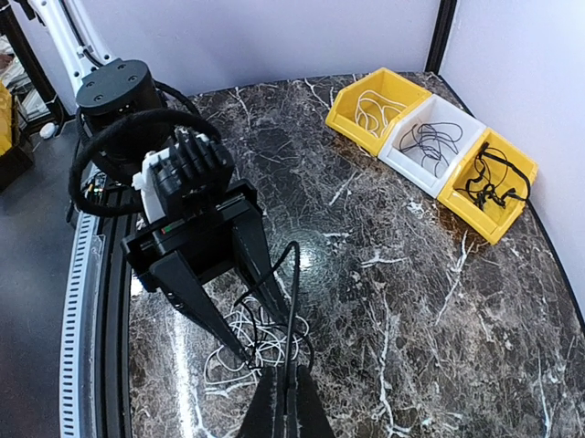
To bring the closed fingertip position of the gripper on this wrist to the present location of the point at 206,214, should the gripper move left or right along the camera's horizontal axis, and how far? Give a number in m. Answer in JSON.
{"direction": "left", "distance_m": 0.051}

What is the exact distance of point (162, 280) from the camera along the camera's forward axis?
17.5 cm

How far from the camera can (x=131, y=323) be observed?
396 mm

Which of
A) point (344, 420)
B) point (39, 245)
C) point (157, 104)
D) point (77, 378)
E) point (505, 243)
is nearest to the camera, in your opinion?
point (157, 104)

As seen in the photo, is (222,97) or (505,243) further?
(222,97)

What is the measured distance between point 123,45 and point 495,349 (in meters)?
0.91

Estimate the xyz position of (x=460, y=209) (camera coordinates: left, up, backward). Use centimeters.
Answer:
(-27.0, 1.6, -42.9)

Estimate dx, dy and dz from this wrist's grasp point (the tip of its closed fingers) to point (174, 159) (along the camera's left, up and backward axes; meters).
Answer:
(0.048, 0.078, -0.034)

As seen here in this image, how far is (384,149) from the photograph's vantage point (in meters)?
0.49

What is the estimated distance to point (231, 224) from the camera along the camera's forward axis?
8.06 inches

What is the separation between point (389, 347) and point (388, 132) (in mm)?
328

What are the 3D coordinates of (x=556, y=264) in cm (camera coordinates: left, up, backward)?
(-47.7, -7.8, -40.1)

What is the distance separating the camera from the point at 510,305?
0.38 m

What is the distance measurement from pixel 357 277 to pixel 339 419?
7.56 inches

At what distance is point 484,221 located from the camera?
0.41 meters

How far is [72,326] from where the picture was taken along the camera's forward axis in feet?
1.27

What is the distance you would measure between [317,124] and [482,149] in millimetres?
314

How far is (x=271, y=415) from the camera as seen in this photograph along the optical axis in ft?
0.21

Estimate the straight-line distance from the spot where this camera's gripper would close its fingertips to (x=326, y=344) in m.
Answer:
0.30

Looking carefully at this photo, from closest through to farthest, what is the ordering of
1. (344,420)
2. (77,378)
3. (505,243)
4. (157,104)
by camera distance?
(157,104) < (344,420) < (77,378) < (505,243)

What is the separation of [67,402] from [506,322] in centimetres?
65.2

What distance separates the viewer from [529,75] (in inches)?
16.44

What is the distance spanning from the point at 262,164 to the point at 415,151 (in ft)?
0.91

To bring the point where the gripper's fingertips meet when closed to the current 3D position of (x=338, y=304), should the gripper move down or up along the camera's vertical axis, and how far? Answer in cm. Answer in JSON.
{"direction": "down", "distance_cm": 6.1}

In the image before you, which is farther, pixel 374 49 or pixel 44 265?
pixel 374 49

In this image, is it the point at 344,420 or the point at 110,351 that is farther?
the point at 110,351

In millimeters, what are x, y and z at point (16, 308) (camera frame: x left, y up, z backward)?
(477, -160, -402)
